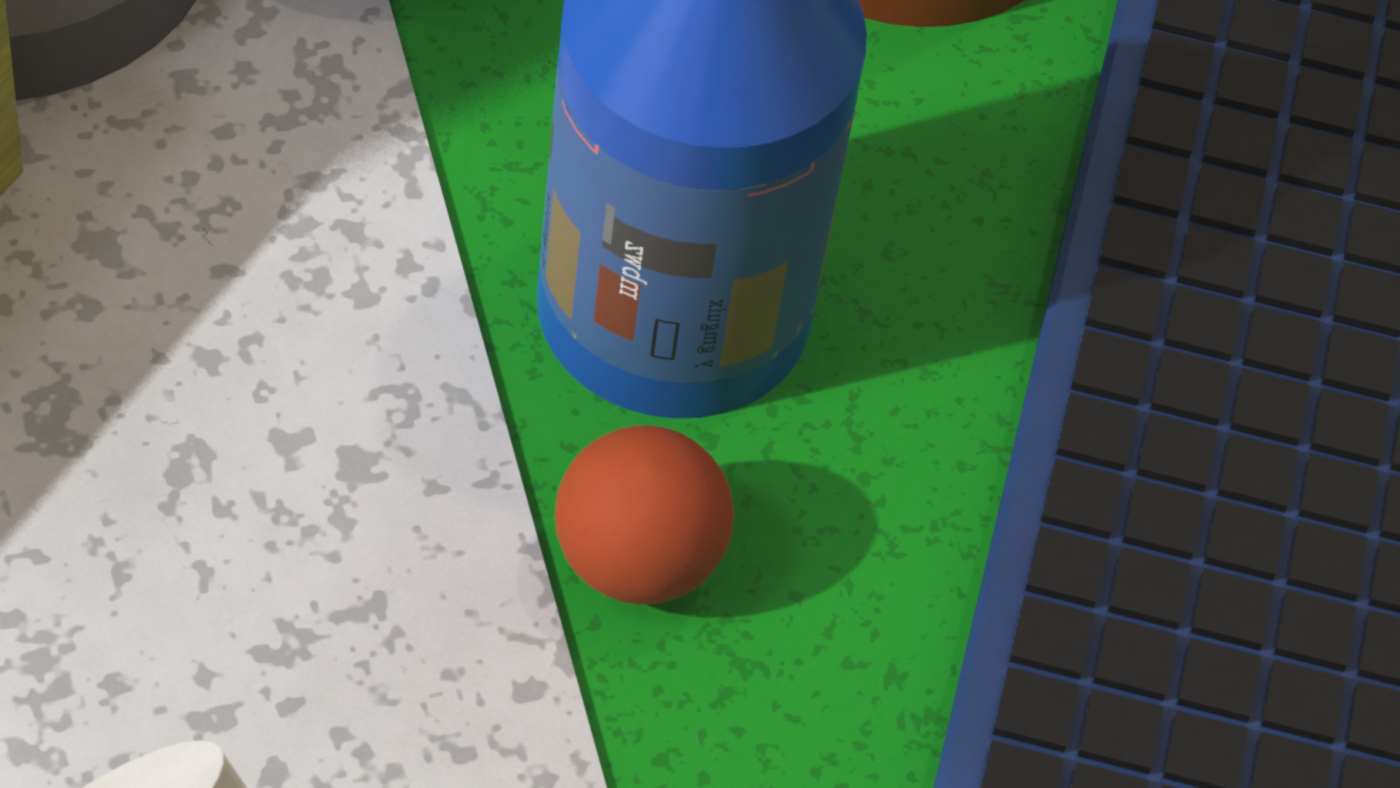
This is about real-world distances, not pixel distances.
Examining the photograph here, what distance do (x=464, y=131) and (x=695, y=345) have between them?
102mm

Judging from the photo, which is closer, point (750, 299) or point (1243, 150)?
point (750, 299)

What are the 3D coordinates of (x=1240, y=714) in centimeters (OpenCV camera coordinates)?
(11.9, 7.0, 79.7)

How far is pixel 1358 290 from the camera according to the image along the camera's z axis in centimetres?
86.5

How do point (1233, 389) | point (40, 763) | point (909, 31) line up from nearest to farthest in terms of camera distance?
point (40, 763)
point (1233, 389)
point (909, 31)

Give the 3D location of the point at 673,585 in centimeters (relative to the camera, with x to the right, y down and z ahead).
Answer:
(-0.6, 4.2, 79.7)

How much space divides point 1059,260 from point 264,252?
0.189 metres

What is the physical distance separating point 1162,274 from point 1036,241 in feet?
0.120

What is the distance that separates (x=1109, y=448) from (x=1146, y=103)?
0.103m

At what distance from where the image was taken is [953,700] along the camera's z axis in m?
0.811

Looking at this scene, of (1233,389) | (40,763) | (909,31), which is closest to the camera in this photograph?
(40,763)

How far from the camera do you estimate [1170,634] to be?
80.6 centimetres

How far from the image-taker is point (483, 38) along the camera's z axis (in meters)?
0.906

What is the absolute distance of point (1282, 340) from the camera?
85.4 centimetres

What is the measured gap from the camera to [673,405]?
0.843m

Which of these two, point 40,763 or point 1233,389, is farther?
point 1233,389

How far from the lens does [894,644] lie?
2.684ft

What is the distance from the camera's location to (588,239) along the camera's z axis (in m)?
0.806

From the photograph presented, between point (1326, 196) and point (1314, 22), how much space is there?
0.055 meters

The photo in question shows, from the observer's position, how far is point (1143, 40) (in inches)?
35.68

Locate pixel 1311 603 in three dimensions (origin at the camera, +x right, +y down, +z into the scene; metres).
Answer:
(0.137, 0.047, 0.814)

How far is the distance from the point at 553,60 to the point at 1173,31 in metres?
0.155
